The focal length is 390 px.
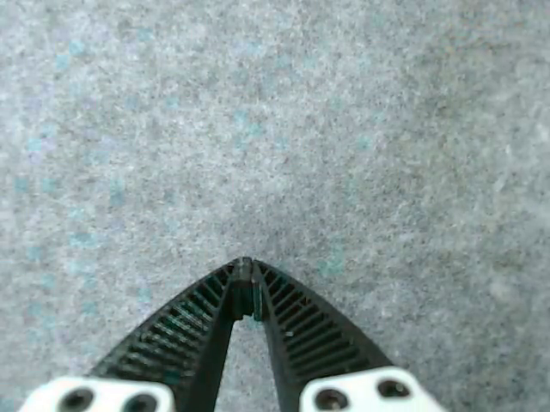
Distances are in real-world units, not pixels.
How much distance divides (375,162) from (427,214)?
0.99 inches

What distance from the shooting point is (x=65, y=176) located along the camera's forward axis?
0.440 ft

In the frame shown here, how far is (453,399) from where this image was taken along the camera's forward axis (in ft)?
0.433

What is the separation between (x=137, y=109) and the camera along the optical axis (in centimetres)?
13.5

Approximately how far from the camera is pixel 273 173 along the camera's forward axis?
0.442ft

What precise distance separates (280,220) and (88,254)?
2.61 inches

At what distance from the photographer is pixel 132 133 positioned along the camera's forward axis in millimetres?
135

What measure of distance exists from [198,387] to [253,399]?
57 mm

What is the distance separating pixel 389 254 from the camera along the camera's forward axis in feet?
0.439

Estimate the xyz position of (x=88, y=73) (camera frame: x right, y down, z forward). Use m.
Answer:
(-0.061, -0.045, 0.135)

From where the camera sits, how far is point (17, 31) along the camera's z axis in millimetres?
136

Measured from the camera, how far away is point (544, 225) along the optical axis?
5.30 inches

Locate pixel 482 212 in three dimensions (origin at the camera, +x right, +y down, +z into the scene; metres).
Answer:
(0.074, 0.003, 0.135)

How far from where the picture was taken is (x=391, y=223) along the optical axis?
0.134 metres

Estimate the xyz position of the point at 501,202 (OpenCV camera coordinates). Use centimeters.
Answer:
(8.1, 0.0, 13.5)

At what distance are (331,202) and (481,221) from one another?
5.2 centimetres

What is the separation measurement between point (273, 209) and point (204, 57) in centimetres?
5.8

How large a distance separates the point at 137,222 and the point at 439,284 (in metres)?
0.105
